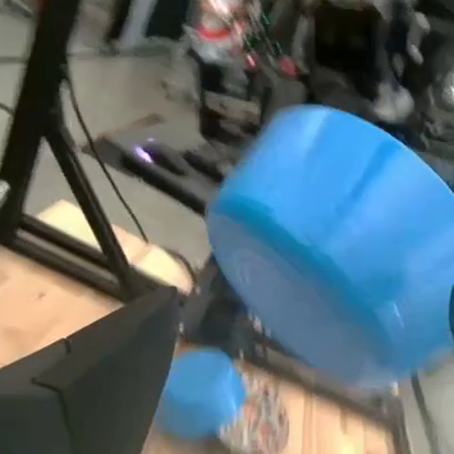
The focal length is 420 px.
- claw alignment to the blue bowl @ <348, 246>: Right: 12 millimeters, up: 6 millimeters
- the blue bowl @ <348, 246> forward separation from the gripper tips along the gripper's pointing direction: 24 millimeters
